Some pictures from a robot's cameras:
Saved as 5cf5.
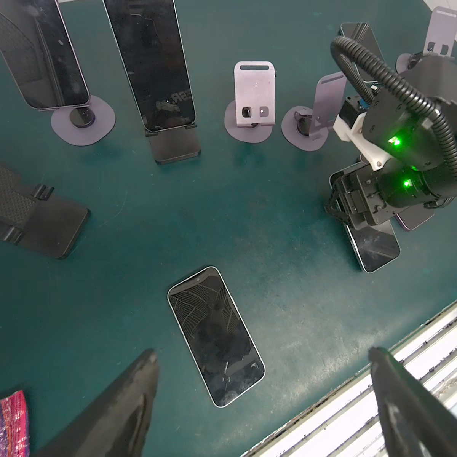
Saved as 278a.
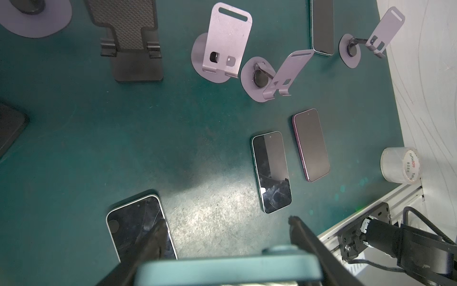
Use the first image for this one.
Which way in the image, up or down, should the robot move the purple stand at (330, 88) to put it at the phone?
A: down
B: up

A: down

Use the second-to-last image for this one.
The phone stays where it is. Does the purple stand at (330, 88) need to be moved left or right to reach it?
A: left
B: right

A: left

